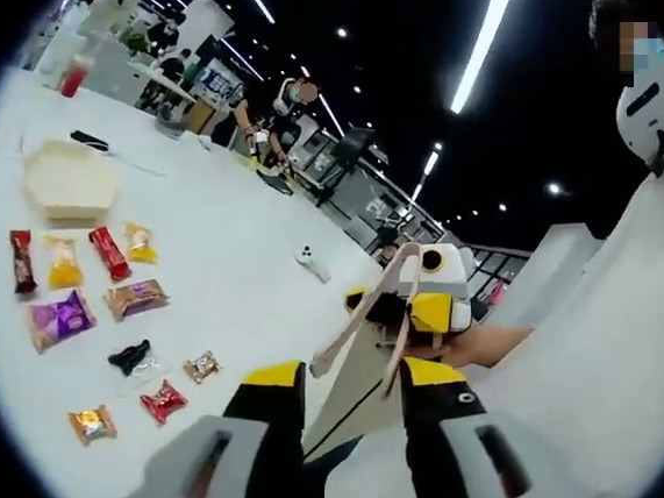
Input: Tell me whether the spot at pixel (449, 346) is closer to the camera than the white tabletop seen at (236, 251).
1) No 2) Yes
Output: 2
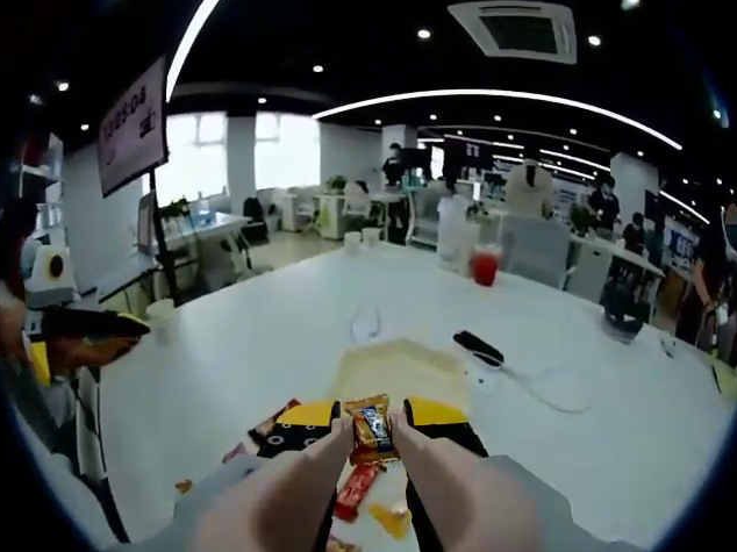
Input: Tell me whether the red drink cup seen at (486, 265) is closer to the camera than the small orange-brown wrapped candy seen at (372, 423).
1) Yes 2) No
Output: 2
